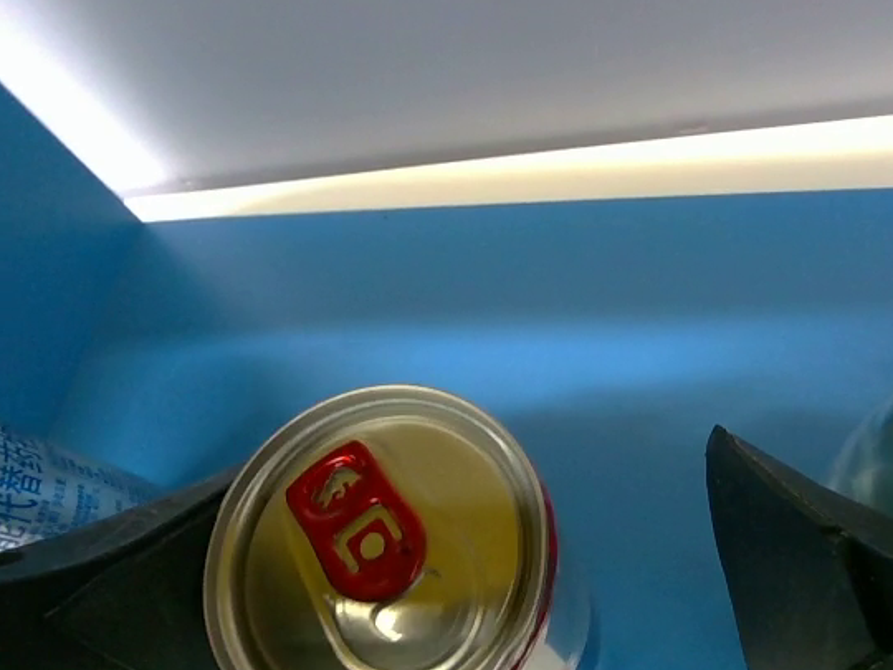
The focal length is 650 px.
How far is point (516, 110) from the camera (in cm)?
30.0
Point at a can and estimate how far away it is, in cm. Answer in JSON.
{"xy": [392, 601], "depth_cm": 8.9}
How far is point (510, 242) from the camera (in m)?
0.284
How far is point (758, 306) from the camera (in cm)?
25.1
